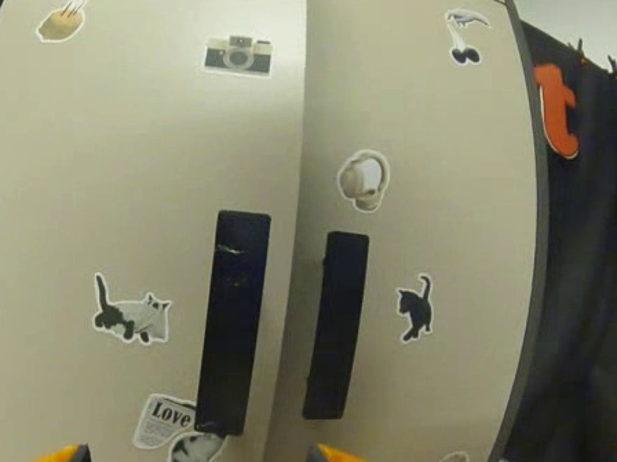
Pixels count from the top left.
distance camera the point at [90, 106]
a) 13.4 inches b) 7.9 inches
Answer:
b)
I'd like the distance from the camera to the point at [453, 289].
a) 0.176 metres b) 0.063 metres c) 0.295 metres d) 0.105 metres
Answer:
c)
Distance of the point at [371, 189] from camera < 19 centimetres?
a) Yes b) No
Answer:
b)
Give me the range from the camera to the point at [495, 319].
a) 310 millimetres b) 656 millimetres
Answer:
a)
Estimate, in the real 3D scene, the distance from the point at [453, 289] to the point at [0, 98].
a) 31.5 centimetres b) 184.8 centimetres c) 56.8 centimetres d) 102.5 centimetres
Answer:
a)
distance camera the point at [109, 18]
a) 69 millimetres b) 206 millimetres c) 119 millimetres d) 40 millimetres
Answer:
b)
